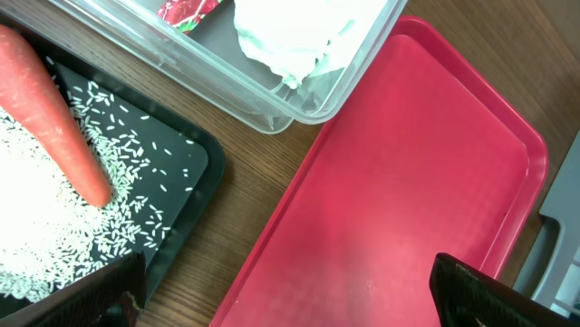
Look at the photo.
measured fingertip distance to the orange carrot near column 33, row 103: 20.2cm
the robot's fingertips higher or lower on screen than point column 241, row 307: Higher
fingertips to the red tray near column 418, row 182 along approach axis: 21.5cm
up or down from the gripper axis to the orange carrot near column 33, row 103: Up
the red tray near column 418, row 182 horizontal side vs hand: Right
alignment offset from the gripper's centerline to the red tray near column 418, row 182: 14.3cm right, then 8.9cm down
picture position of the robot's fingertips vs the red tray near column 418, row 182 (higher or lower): Lower
